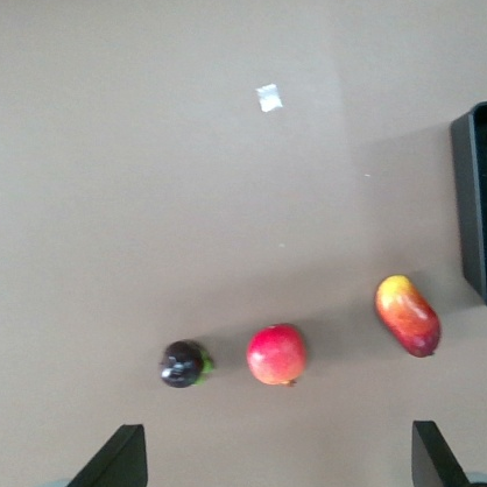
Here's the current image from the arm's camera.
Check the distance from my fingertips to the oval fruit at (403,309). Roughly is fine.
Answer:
449 mm
